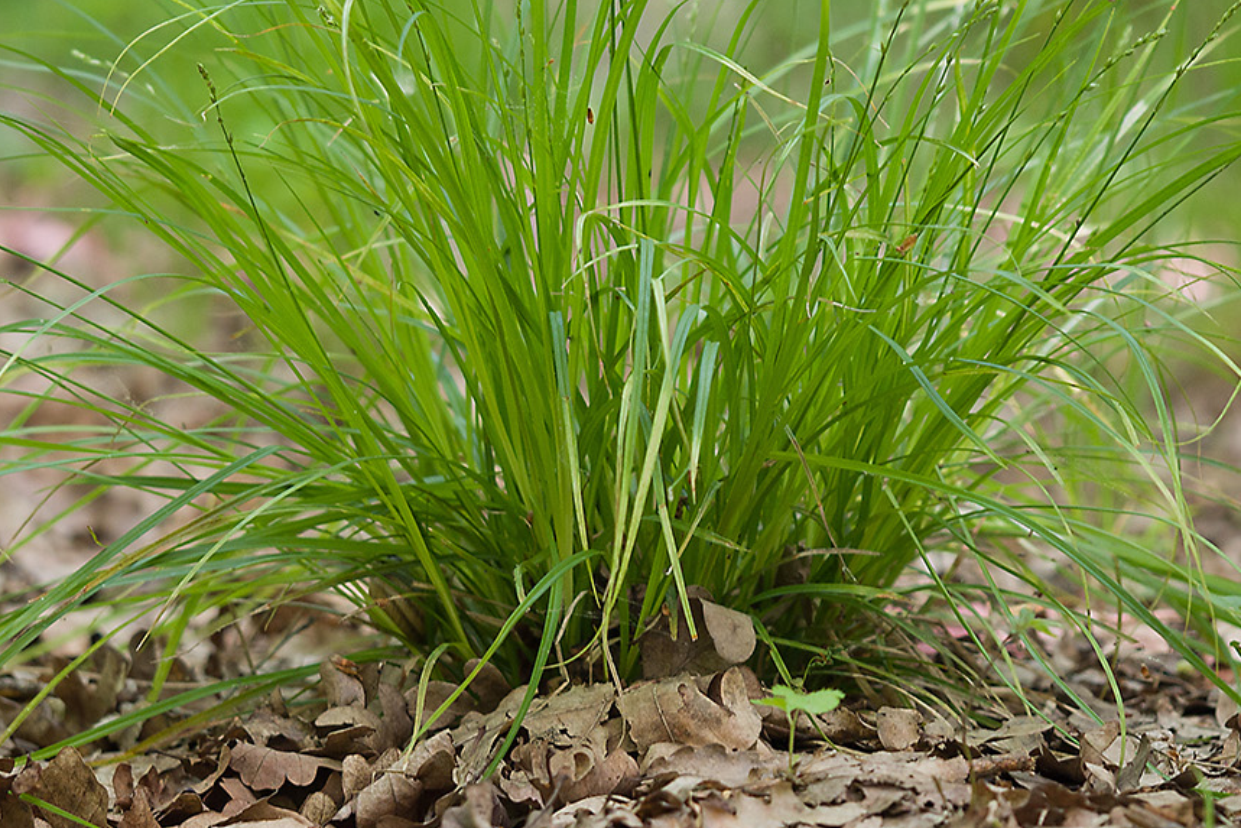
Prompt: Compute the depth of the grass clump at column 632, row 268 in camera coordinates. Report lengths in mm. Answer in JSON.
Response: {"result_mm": 786}

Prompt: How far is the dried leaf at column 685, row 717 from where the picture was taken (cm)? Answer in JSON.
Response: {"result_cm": 77}

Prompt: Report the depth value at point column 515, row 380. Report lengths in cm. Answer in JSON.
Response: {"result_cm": 78}

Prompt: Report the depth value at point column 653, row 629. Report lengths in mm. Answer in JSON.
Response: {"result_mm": 804}

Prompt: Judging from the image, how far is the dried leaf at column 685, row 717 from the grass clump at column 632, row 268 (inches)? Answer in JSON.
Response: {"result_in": 6}

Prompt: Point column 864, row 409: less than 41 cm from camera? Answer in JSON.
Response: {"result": false}

